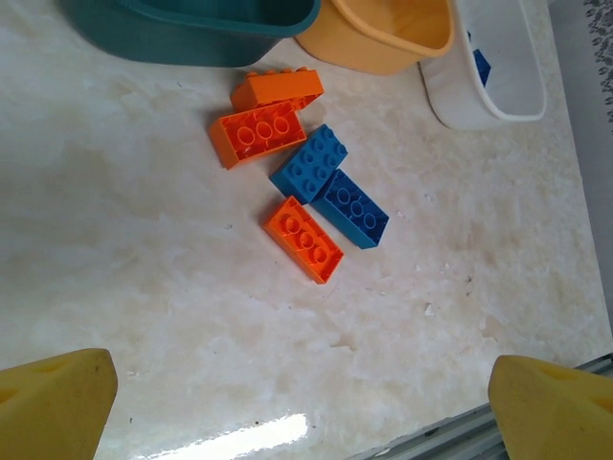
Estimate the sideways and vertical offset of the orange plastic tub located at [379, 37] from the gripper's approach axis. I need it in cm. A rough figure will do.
6 right; 8 up
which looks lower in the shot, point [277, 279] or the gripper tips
the gripper tips
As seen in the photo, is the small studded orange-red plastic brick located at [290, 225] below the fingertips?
no
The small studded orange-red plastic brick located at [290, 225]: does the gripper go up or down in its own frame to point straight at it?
down
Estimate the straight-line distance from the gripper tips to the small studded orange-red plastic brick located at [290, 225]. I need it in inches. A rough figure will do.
8
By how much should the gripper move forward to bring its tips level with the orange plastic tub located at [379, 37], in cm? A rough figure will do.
26
